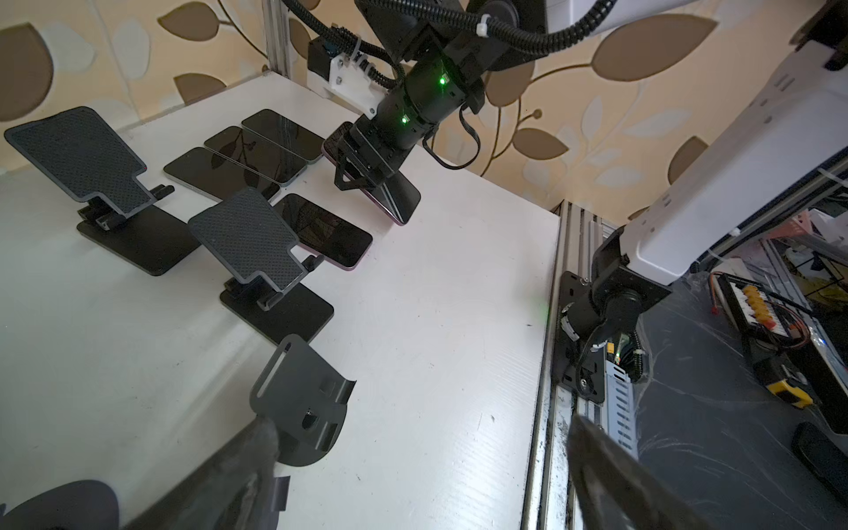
The black phone stands at (82, 151) doesn't move. Which way, right or left, does the small phone stand at (300, 395) need to travel in the image to reach it? Return JSON. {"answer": "left"}
Does 10 cm of forward motion overshoot the black phone stands at (82, 151), in terms of where the gripper's fingertips end up? Return JSON. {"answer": false}
For the gripper to back away from the black phone stands at (82, 151), is the correct image-space direction up or down? Return JSON. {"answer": "down"}
Using the small phone stand at (300, 395) as the origin, is the black phone stands at (82, 151) up or down along the image's vertical axis? Return JSON. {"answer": "up"}
